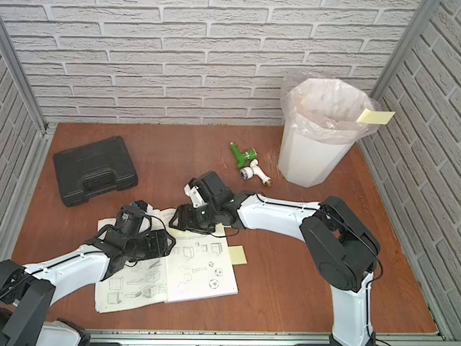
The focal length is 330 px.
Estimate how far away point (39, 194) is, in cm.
105.0
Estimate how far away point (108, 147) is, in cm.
109.1
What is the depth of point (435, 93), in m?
0.887
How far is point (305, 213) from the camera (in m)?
0.570
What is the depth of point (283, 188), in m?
1.068
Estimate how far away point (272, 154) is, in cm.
115.1
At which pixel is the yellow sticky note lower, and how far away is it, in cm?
(237, 253), 90.9 cm
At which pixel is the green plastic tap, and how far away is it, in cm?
(243, 159), 111.3 cm
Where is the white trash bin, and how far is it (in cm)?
(316, 132), 84.5 cm
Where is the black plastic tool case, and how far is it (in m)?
(83, 172), 1.023 m
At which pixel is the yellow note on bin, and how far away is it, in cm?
(369, 117), 88.3 cm
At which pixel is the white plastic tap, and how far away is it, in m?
(246, 173), 1.052 m
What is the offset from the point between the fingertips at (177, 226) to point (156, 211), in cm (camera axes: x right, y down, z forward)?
-6.4, -3.6, 4.1
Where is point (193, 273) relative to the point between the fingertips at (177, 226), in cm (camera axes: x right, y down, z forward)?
4.2, 10.9, -6.3
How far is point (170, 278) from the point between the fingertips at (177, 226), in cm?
14.0
